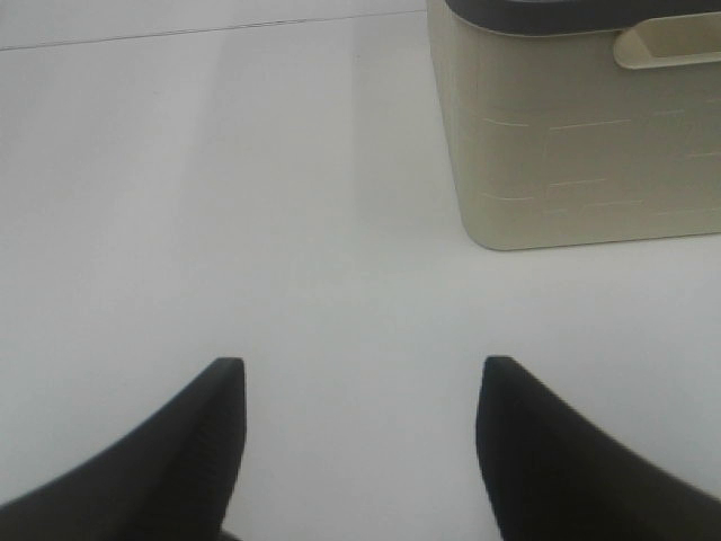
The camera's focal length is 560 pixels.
Of the two, the beige bin at (x=562, y=148) and the table at (x=283, y=225), the one nearest the camera is the beige bin.
Comparing pixel (x=143, y=505) with pixel (x=81, y=259), the object at greater depth is pixel (x=81, y=259).
Pixel (x=106, y=124) sits 529 mm from the camera.
Going straight from pixel (x=159, y=148) to the table at (x=283, y=225) covers 157 mm.
Taking pixel (x=62, y=280) as the reference, pixel (x=159, y=148) is farther away by 89 mm.
The z-distance from the camera to pixel (x=572, y=24) is 256 mm.
Along the camera's viewing axis, pixel (x=319, y=272) is 398 mm out.
The segment joining pixel (x=106, y=124) and the beige bin at (x=562, y=148) has a length of 413 mm.
